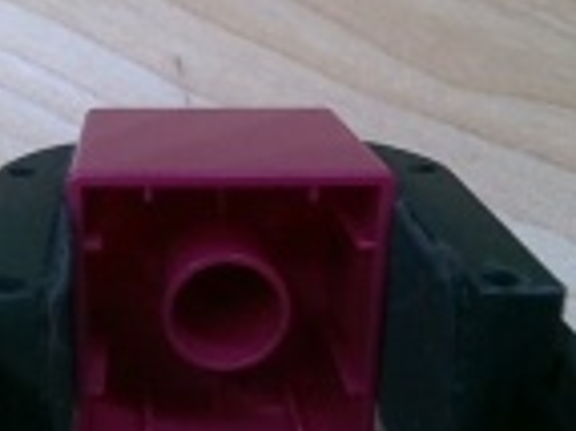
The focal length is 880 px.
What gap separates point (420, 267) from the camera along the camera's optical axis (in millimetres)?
77

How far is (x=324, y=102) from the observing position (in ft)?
0.442

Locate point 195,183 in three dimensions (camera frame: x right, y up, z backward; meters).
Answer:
(-0.008, 0.003, -0.076)

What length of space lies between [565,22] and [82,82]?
78mm

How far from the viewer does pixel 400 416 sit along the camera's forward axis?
0.270 ft

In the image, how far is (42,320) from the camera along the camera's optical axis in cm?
6.5

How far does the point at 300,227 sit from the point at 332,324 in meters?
0.010

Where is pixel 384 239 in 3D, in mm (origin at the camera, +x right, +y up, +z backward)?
(8, -2, -82)

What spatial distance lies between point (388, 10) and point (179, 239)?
7.7 centimetres

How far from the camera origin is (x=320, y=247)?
0.087m

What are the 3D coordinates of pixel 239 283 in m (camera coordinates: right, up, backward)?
(-0.005, -0.007, -0.086)

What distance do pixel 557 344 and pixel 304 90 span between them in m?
0.072

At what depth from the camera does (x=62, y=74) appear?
132 mm

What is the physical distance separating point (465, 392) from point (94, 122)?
0.046m

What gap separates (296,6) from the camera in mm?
144

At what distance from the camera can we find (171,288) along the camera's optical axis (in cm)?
7.8

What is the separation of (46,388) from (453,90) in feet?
0.295

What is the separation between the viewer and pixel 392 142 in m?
0.133
